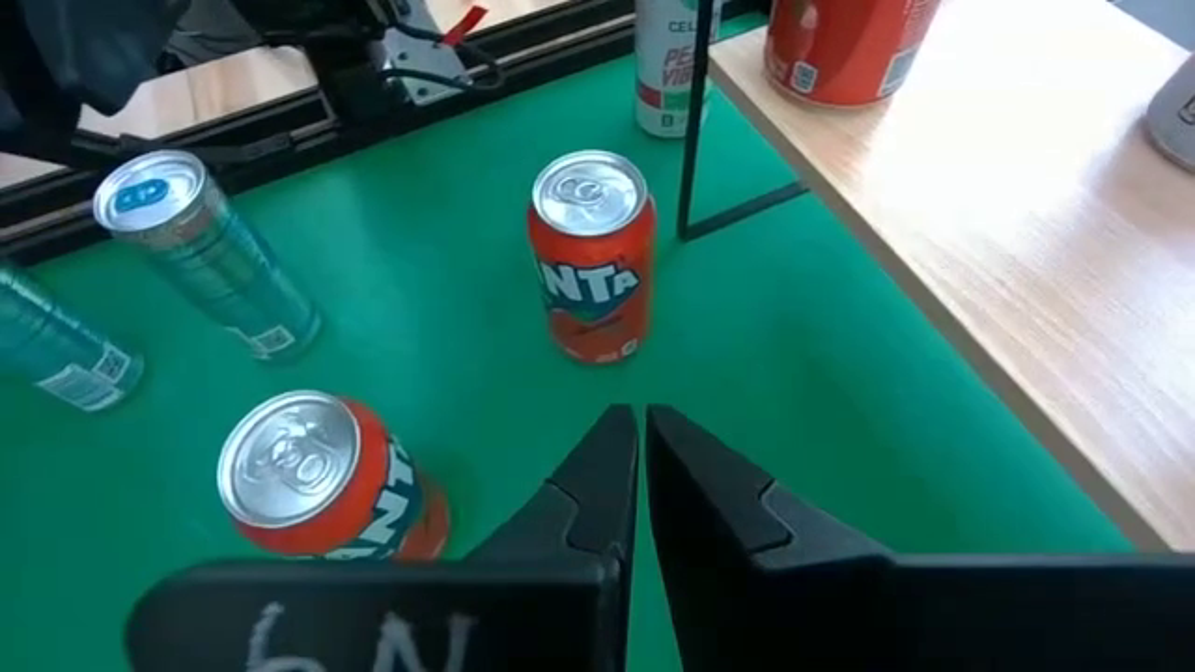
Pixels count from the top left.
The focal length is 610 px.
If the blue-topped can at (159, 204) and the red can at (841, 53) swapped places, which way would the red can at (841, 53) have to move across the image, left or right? left
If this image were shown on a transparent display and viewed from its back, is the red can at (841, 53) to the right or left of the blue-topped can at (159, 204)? left
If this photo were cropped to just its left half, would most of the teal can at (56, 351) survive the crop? yes
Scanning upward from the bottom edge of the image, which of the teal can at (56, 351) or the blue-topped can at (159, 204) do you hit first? the teal can
